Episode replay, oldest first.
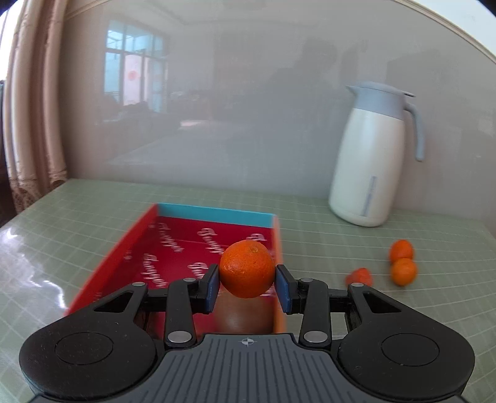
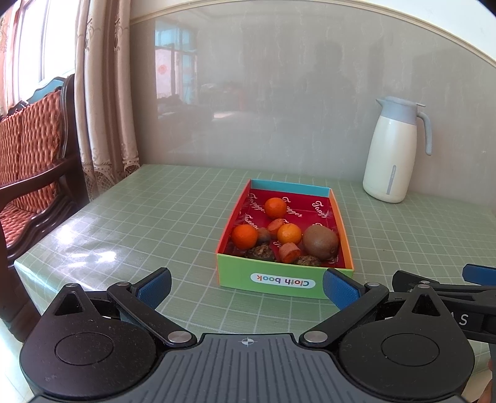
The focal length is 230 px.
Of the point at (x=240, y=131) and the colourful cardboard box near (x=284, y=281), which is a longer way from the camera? That would be the point at (x=240, y=131).
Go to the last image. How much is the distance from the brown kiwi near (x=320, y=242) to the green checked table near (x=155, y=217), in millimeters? 310 mm or so.
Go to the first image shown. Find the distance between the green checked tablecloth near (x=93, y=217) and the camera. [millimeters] Estimated at 358 mm.
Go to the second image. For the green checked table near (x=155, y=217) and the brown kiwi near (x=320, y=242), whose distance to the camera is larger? The green checked table is farther.
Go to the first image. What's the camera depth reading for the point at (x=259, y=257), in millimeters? Maybe 127 mm.
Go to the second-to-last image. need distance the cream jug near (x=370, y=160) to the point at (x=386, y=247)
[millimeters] Straight line: 150 mm.
